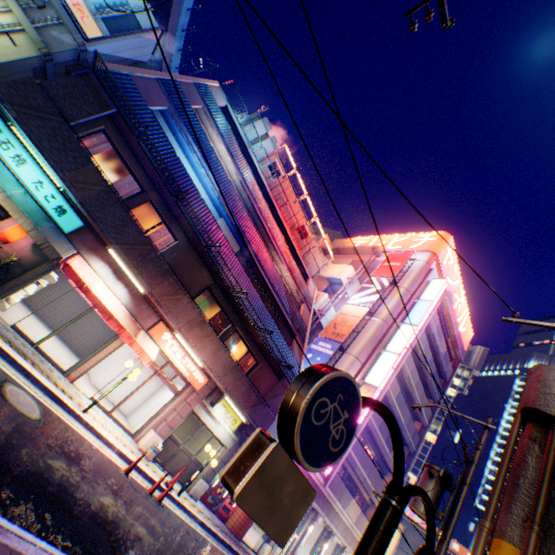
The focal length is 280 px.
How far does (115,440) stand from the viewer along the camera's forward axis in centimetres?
1041

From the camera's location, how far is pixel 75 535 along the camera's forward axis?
5195 mm

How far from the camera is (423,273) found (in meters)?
27.8

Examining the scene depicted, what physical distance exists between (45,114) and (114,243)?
4476mm

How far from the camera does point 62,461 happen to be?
6707 millimetres

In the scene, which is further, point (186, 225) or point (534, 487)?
point (186, 225)

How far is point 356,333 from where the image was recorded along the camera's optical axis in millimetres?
23781

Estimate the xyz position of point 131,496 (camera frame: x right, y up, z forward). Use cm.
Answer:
(-451, -676, 856)

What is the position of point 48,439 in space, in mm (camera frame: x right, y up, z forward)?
(-5745, -4066, 6977)

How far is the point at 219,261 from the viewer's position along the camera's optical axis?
13.3 metres

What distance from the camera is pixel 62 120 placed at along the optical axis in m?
9.32

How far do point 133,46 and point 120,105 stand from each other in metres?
5.93

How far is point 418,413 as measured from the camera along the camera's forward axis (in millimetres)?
28672

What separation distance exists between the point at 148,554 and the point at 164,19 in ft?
137

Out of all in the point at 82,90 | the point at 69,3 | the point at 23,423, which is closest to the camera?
the point at 23,423

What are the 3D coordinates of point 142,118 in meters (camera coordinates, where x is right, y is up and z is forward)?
(-5.50, 6.49, 11.31)

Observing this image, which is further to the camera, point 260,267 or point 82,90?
point 260,267

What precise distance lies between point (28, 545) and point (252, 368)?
41.9ft

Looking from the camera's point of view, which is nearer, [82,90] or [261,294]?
[82,90]

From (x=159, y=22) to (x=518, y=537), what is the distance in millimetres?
44837

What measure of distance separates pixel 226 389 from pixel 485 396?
250ft

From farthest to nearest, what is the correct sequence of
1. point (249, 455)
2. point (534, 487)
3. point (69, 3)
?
point (69, 3)
point (534, 487)
point (249, 455)

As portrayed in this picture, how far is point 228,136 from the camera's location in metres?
18.1
